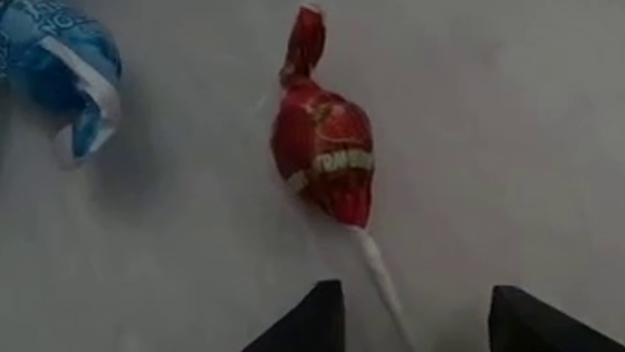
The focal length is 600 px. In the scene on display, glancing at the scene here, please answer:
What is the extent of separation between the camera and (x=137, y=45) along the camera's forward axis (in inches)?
5.05

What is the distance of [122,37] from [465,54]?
7.4 cm

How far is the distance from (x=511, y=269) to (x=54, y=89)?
0.09 metres

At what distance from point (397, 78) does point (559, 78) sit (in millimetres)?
38

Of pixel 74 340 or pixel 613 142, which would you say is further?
pixel 613 142

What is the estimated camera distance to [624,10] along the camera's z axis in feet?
0.47

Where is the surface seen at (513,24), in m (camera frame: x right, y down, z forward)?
(0.048, -0.036, 0.139)

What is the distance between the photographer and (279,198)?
0.385ft

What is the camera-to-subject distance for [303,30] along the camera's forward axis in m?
0.12

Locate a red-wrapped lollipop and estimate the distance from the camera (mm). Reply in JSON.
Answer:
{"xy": [323, 150], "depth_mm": 106}

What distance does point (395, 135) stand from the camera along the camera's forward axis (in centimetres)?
12.5

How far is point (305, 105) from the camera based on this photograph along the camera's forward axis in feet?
0.36

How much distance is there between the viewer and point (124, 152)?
0.389 ft

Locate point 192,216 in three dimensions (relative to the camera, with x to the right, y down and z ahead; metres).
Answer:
(-0.022, 0.008, 0.115)

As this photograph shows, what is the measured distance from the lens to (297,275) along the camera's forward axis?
11.2 centimetres

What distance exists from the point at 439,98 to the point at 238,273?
57mm
